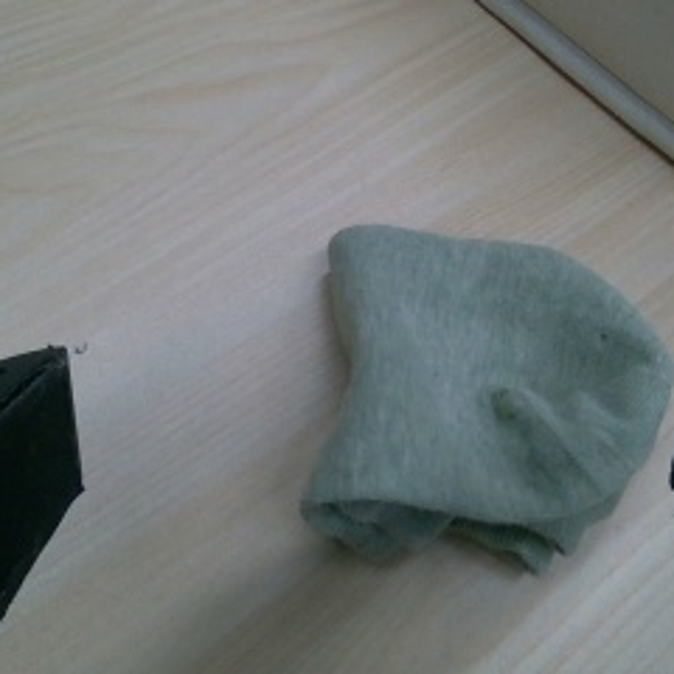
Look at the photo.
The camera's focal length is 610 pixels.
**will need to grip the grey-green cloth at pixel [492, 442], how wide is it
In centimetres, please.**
~6.6 cm

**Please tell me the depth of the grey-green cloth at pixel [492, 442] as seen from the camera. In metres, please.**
~0.135 m

